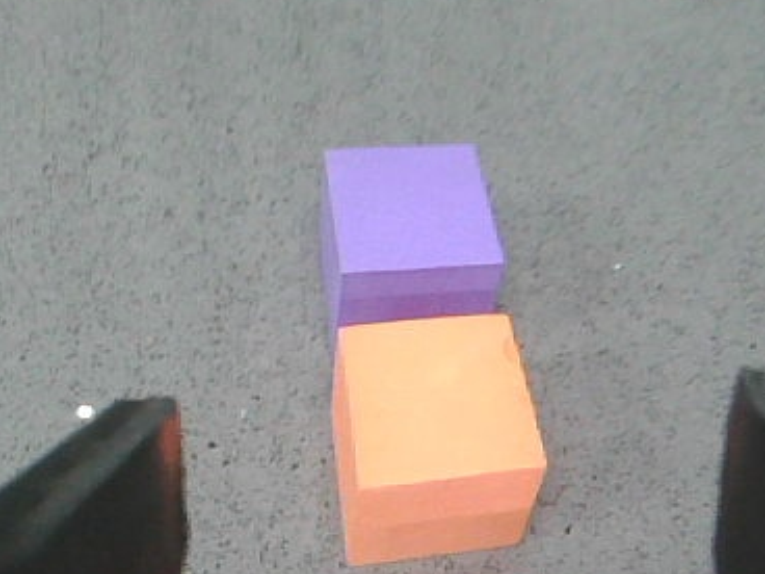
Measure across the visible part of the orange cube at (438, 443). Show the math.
Actual size: about 8.0 cm
Edges: (425, 319), (450, 551)
Size in pixels = sqrt((450 - 425)^2 + (551 - 319)^2) = 233 px
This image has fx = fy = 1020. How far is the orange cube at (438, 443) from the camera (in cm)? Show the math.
Distance from the camera = focal length * actual size / size in pixels = 1020 * 8.0 / 233 = 35.0 cm
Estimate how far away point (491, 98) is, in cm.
51.5
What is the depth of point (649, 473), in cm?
39.0
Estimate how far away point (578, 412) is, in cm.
40.4
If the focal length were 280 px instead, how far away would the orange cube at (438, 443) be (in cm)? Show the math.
Distance from the camera = focal length * actual size / size in pixels = 280 * 8.0 / 233 = 9.6 cm
